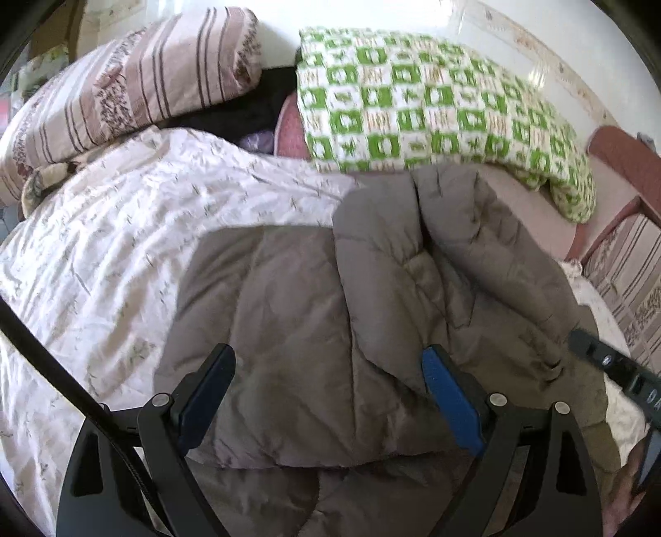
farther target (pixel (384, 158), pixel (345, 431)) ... pixel (384, 158)
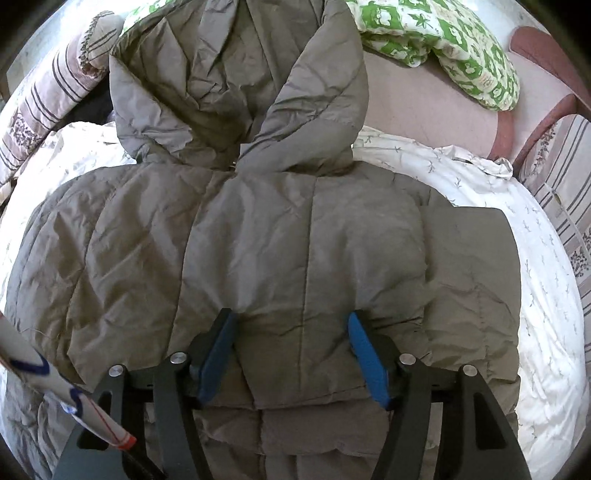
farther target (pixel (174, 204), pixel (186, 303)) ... pixel (174, 204)
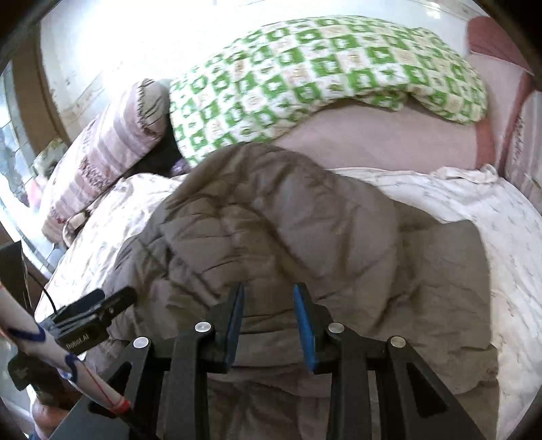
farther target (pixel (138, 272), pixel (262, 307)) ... pixel (138, 272)
